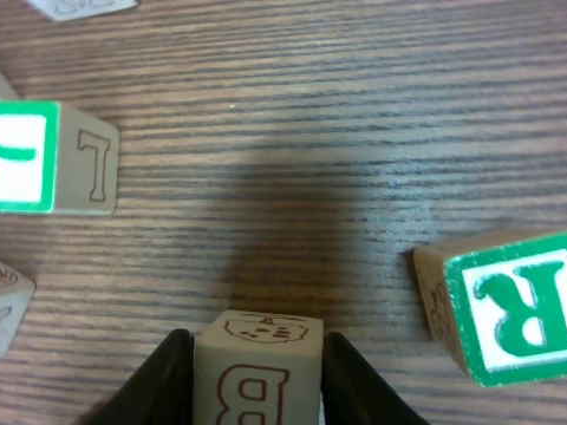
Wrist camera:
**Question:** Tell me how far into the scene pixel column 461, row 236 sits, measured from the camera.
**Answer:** about 4.5 inches

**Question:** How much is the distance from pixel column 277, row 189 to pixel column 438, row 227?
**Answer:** about 2.0 inches

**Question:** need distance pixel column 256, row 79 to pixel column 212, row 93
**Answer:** about 0.6 inches

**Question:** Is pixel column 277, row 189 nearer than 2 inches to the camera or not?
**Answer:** no

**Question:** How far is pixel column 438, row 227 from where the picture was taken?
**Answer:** about 4.5 inches

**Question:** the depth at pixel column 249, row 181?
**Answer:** about 4.8 inches

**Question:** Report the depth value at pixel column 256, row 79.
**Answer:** about 4.8 inches

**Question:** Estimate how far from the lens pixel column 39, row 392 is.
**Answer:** about 5.0 inches

